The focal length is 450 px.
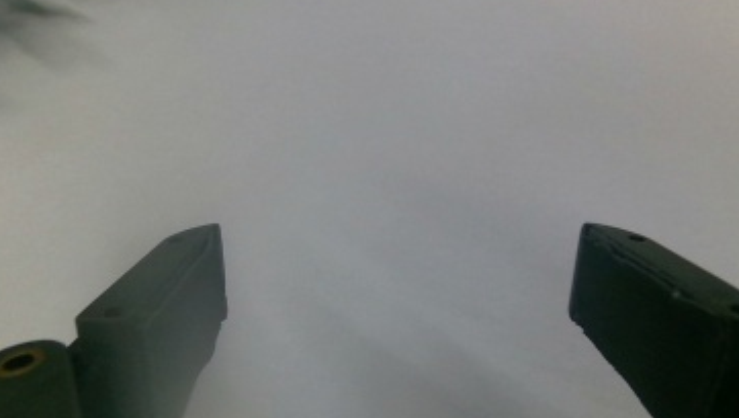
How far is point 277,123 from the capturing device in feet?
0.68

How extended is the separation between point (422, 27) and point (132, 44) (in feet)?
0.56

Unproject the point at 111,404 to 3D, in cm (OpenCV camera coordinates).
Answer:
(-3.9, 2.9, 6.4)

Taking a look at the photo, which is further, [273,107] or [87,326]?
[273,107]

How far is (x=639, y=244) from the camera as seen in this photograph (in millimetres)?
86

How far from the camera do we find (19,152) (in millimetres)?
200

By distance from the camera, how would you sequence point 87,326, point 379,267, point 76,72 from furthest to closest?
1. point 76,72
2. point 379,267
3. point 87,326

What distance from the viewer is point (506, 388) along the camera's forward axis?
0.13 m

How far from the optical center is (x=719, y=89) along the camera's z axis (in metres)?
0.21

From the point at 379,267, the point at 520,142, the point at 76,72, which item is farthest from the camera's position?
the point at 76,72

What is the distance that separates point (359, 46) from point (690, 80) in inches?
6.52

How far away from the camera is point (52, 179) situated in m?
0.19

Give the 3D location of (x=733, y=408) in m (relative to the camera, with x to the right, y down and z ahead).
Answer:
(0.054, 0.030, 0.067)

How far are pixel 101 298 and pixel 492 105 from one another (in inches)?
7.30

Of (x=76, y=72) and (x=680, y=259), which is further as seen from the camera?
(x=76, y=72)

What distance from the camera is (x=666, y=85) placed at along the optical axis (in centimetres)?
21.7

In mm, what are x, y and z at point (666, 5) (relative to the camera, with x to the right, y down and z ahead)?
(173, -119, 265)

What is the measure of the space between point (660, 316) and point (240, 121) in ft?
0.60

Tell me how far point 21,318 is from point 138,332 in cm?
12.1

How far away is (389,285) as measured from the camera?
0.15 m

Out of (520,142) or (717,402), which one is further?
(520,142)

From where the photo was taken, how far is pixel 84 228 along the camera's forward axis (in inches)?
6.70
